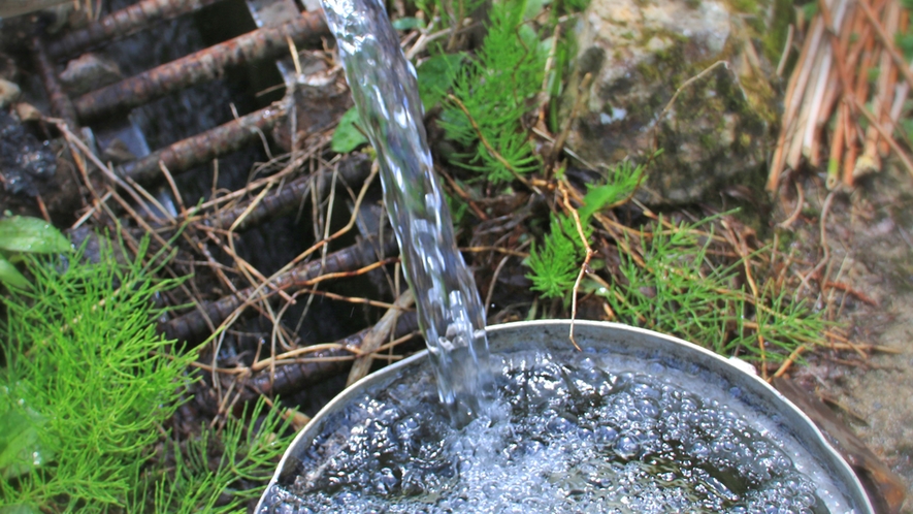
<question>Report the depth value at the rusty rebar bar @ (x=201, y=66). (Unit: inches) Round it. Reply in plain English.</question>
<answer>Around 35 in.</answer>
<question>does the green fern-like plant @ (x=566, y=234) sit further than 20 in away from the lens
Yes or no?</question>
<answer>yes</answer>
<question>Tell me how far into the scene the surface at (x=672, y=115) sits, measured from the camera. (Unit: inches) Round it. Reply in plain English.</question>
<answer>The camera is 31 in from the surface at (x=672, y=115).</answer>
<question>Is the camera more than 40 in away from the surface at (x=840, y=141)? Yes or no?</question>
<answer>no</answer>
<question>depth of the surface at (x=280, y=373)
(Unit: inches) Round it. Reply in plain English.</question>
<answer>Looks like 30 in.</answer>
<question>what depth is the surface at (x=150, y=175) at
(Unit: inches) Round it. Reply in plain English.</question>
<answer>The surface at (x=150, y=175) sits about 34 in away.</answer>
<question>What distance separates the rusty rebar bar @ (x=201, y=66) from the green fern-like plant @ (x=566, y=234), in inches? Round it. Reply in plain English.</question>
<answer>It's about 15 in.</answer>
